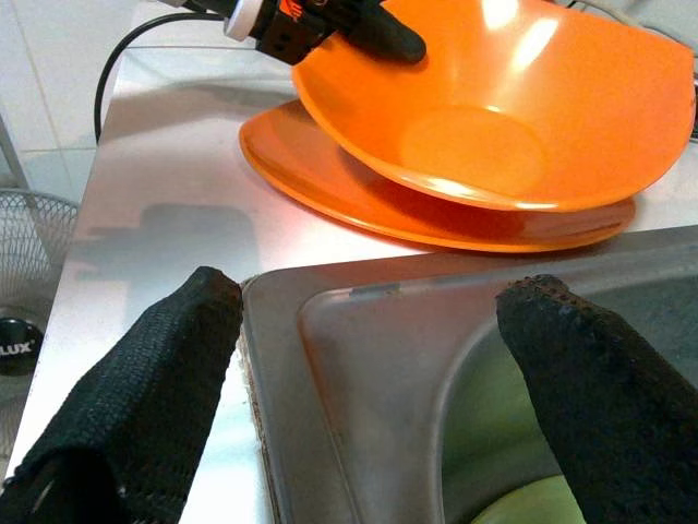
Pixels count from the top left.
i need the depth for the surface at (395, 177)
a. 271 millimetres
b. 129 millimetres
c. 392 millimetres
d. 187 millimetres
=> d.
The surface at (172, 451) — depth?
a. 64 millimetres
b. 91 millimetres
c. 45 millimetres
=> a.
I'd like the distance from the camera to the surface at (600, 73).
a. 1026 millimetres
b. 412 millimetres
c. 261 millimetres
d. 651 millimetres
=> c.
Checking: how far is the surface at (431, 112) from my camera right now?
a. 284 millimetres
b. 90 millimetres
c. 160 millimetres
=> a.
